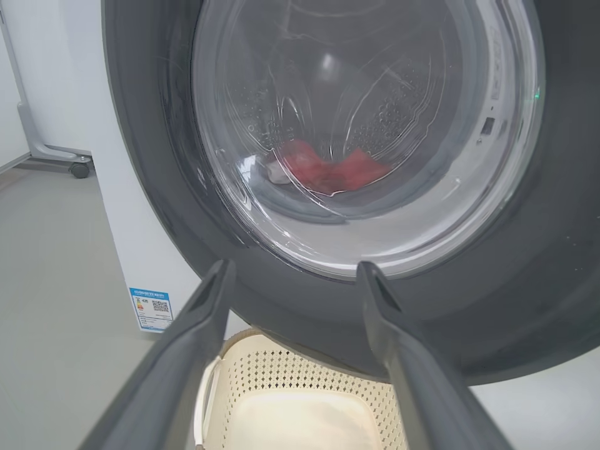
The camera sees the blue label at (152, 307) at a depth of 50.1 centimetres.
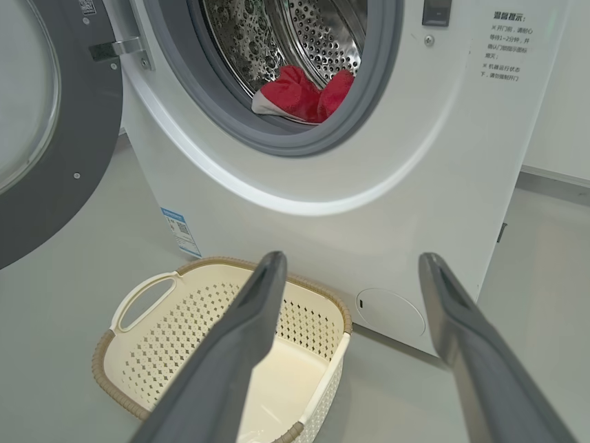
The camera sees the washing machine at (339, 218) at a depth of 40.7 centimetres.
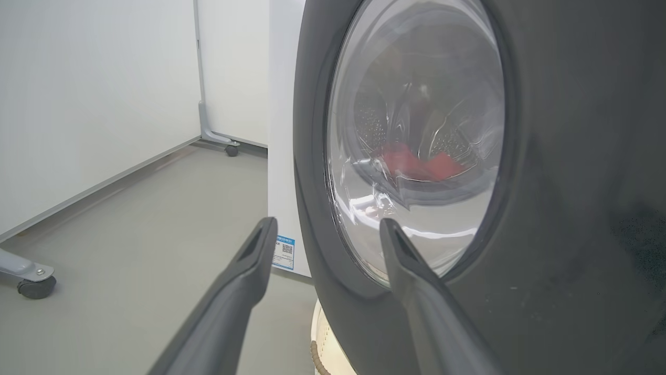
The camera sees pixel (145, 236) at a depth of 65.8 centimetres.
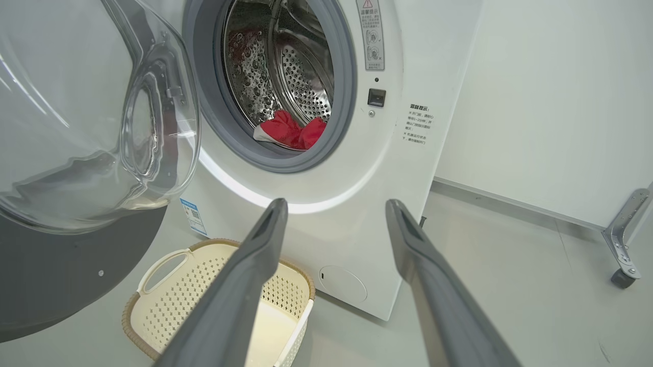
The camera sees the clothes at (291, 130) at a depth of 50.2 centimetres.
